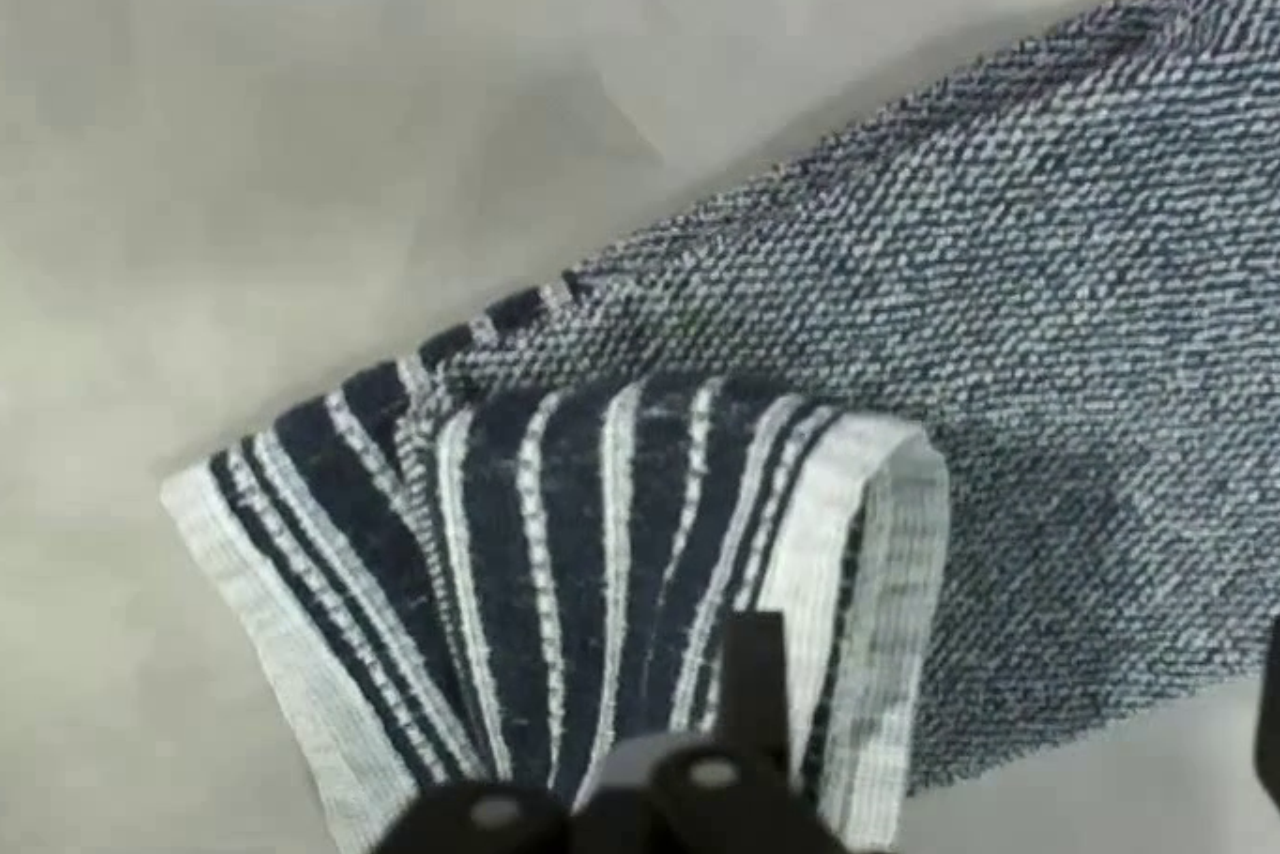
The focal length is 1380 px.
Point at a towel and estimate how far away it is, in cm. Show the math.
Pixel: (1074, 355)
Edge pixels: (752, 181), (1018, 755)
Size in pixels = √((1018 − 752)² + (755 − 181)²) = 633 px
Physical size ≈ 16.3 cm
Distance = focal length × physical size ÷ size in pixels = 1380 × 16.3 ÷ 633 = 35.5 cm
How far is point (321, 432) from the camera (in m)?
0.338
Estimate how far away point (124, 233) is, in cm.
33.3
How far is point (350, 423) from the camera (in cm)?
33.8
